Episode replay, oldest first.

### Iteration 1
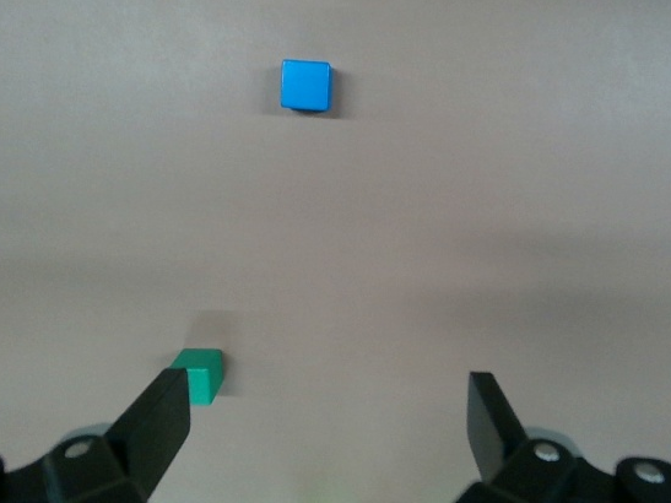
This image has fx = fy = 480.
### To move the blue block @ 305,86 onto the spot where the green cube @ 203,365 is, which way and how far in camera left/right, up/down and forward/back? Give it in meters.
0.133 m to the left / 0.314 m down / 0.075 m forward


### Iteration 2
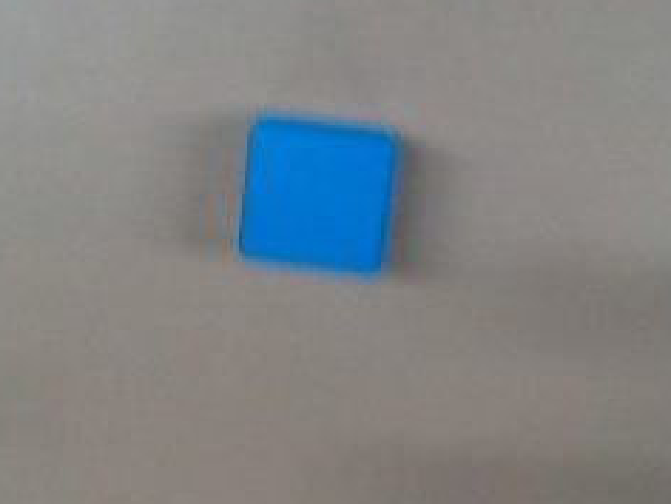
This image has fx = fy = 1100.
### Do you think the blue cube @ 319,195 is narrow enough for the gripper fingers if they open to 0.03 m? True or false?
false

